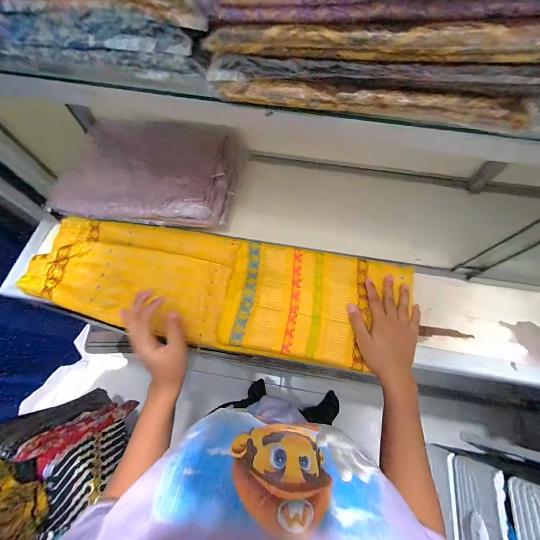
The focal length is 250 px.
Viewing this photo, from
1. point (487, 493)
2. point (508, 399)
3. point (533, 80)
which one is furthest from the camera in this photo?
point (508, 399)

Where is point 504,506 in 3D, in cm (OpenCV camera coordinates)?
(69.8, 70.6, 75.9)

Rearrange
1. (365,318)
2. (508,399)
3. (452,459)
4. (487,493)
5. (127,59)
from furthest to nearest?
(508,399), (452,459), (487,493), (365,318), (127,59)

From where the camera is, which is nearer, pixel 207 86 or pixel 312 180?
pixel 207 86

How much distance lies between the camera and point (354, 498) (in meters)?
0.230

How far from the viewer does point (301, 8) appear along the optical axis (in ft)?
0.660

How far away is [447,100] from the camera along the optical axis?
0.768 ft

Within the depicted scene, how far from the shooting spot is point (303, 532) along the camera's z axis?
0.674 ft

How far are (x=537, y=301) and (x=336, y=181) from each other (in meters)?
0.460

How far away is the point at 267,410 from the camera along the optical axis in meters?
0.474

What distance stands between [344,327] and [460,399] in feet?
4.208

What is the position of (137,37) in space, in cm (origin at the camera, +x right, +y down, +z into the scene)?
(-12.1, -21.3, 23.3)

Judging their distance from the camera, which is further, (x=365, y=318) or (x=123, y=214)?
(x=123, y=214)

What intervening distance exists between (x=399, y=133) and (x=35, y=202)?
0.750 meters

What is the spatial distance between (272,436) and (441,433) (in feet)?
4.773

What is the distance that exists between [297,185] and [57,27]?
0.521 meters

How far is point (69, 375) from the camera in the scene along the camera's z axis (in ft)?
4.033

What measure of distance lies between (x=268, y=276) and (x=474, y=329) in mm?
354

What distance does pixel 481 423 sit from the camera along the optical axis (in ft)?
3.749

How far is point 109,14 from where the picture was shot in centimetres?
22.1

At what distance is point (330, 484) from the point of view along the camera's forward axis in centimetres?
24.0

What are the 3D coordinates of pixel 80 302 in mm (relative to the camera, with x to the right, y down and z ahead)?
(-293, 51, 394)

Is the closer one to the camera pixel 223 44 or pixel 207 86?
pixel 223 44
